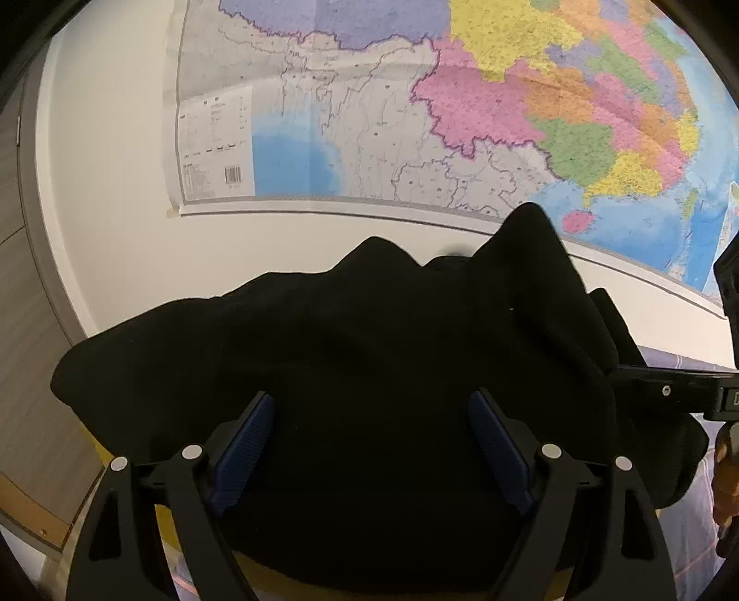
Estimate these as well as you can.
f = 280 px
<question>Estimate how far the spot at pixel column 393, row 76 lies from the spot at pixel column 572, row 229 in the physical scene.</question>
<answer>around 0.23 m</answer>
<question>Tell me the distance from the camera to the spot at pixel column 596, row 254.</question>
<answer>around 0.23 m</answer>
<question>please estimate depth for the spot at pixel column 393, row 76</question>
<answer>around 0.19 m</answer>
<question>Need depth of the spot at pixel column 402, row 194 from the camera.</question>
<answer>around 0.26 m</answer>
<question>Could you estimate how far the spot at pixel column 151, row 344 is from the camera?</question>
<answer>around 0.13 m</answer>
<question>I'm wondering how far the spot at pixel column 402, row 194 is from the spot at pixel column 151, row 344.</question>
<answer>around 0.24 m</answer>
